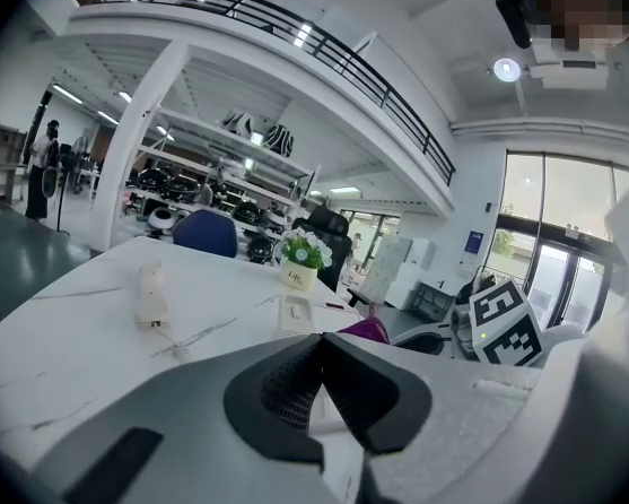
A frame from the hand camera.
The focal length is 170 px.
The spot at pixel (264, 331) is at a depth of 29 cm.
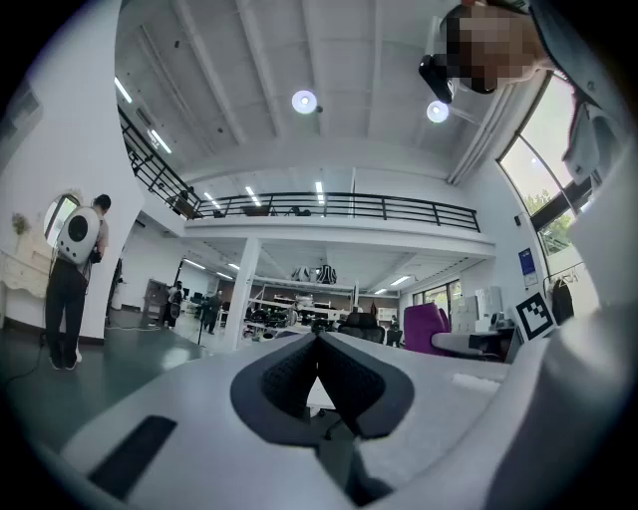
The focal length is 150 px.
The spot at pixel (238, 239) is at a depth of 310 cm.
